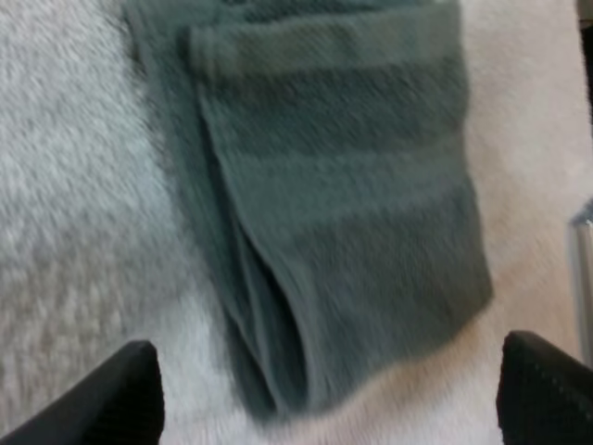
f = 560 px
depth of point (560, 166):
15.3 inches.
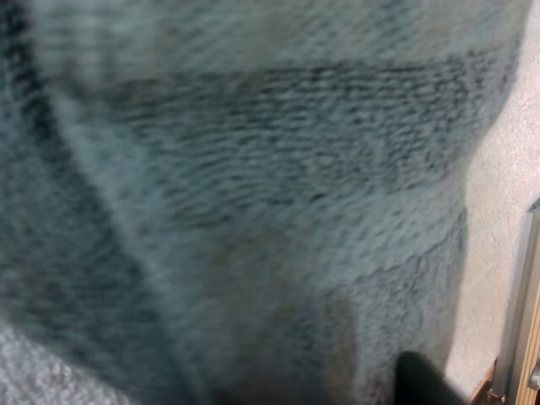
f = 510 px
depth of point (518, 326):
15.1 inches.
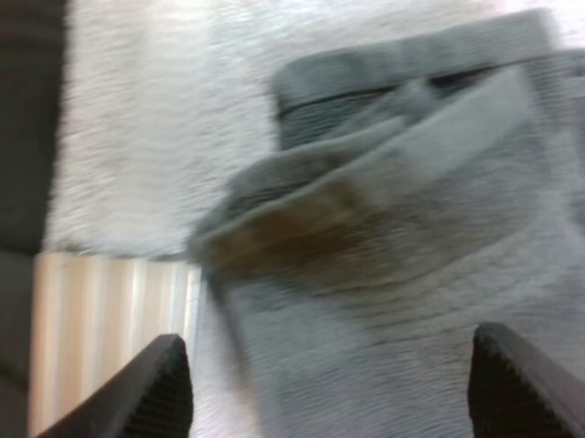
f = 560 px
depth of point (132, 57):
10.4 inches.
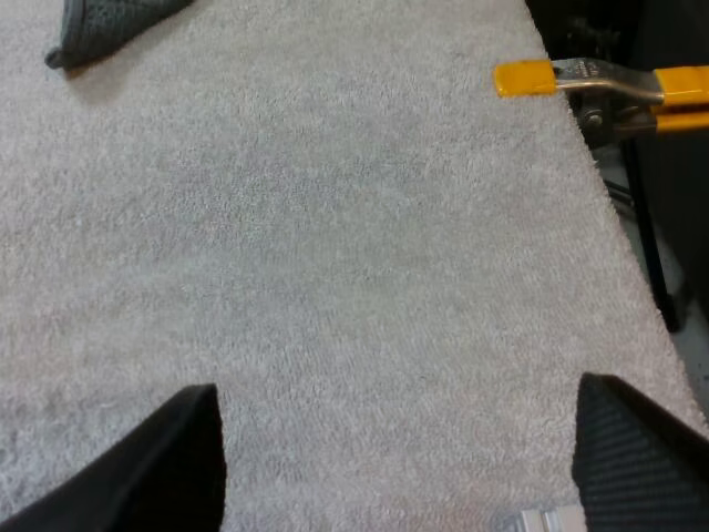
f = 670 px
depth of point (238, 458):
11.3 inches.
